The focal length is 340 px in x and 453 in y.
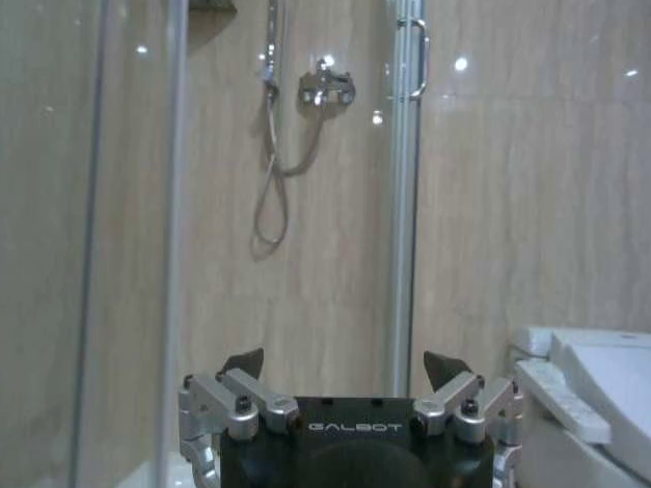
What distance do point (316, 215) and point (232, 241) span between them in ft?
1.050

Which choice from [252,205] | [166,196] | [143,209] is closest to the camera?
[166,196]

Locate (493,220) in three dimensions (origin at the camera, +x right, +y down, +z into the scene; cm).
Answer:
(60.5, -6.4, 120.7)

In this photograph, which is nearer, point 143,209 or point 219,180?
point 143,209

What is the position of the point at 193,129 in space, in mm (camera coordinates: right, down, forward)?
(-485, -319, 1256)

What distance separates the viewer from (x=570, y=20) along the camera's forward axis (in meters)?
1.236

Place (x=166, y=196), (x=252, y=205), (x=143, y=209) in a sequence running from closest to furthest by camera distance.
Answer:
(x=166, y=196)
(x=143, y=209)
(x=252, y=205)

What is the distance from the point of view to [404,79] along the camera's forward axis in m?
0.853

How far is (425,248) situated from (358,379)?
1.389 ft

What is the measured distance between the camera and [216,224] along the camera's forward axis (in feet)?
4.152

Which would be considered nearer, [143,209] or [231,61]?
[143,209]

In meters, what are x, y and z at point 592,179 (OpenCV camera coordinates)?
(0.952, -0.173, 1.193)

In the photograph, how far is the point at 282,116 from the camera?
1.279m

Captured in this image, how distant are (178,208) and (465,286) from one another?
1007 millimetres

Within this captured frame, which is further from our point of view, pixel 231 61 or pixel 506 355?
pixel 231 61

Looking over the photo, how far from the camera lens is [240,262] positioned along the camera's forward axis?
1.252 metres

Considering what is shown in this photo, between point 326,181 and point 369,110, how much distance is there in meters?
0.254

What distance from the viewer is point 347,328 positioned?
1.211 meters

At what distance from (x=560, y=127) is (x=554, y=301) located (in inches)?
18.61

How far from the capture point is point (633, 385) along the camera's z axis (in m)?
0.749

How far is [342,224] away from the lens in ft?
4.058

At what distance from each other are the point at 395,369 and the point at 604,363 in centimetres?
51.4

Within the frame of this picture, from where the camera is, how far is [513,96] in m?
1.234
